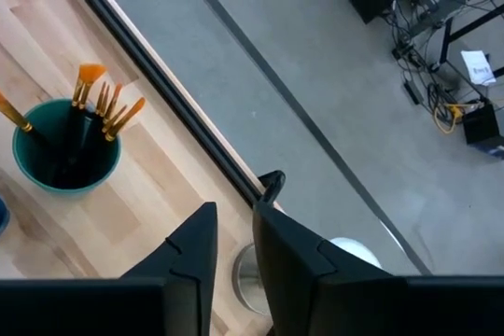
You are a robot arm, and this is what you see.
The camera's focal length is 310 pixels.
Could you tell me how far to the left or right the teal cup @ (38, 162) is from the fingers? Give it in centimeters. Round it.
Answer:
That's 18 cm to the left.
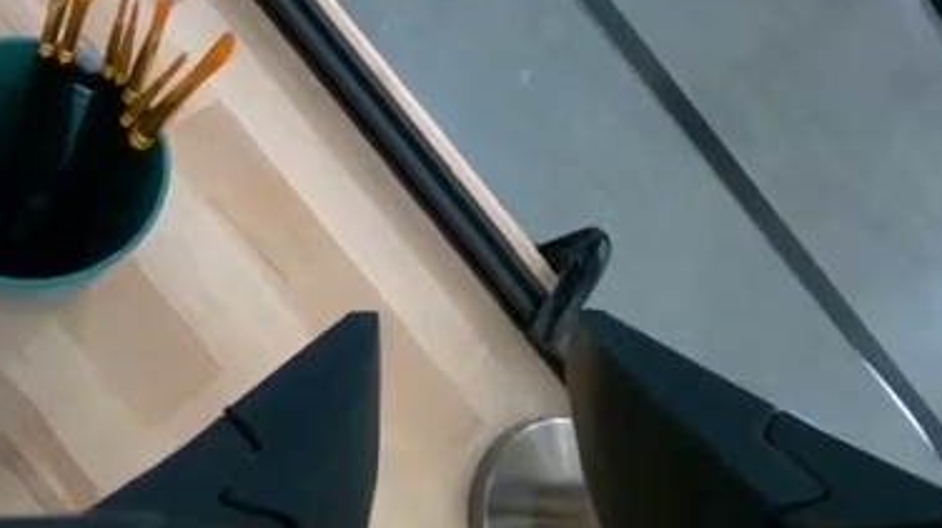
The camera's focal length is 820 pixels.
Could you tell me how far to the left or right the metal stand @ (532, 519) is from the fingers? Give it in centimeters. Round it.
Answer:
That's 5 cm to the right.
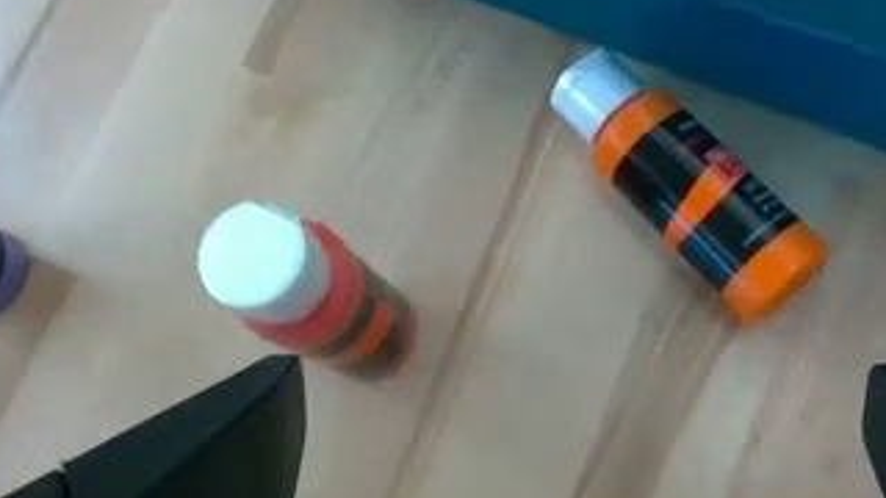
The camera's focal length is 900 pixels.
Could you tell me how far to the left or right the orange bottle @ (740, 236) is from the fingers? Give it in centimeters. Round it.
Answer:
That's 6 cm to the right.
